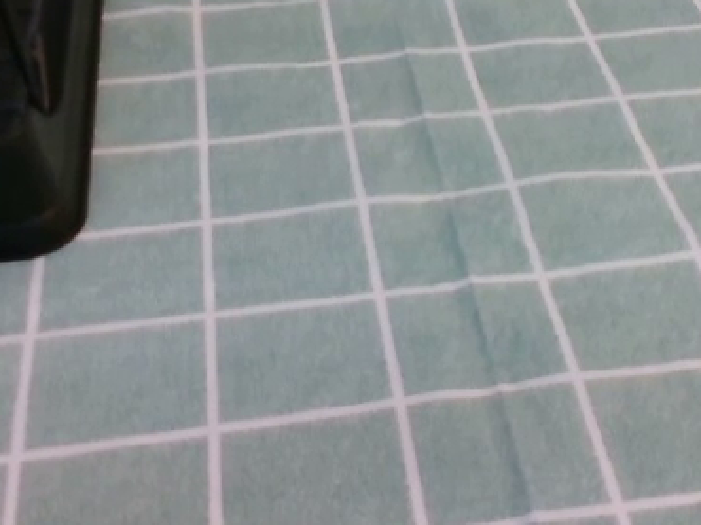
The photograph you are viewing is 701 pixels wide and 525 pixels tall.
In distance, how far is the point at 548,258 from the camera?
35.7 cm

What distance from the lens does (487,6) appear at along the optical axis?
0.452 metres

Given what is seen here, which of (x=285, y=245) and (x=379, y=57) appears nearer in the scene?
(x=285, y=245)

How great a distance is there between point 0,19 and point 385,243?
131 mm

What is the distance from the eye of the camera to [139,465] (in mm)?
313

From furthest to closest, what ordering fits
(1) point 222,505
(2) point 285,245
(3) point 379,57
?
1. (3) point 379,57
2. (2) point 285,245
3. (1) point 222,505

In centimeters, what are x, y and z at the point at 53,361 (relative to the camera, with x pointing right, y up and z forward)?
(-8.4, -2.8, 33.7)

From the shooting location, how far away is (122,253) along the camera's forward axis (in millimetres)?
365

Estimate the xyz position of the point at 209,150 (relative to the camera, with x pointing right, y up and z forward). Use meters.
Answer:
(-0.048, 0.039, 0.396)

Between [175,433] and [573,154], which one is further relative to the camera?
[573,154]

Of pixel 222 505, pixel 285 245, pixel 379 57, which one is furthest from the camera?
pixel 379 57

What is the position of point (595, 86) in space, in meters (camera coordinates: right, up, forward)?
(0.091, 0.065, 0.415)

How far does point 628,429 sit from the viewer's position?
1.031ft

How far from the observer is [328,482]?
30.7 cm

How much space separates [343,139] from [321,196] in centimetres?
3.0

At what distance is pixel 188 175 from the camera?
0.388m

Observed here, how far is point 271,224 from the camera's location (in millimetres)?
372

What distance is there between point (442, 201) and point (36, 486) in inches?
5.94

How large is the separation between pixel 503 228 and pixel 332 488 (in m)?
0.108

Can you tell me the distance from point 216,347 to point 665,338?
0.432 feet

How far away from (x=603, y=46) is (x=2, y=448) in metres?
0.257

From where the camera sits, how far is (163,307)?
0.349 meters
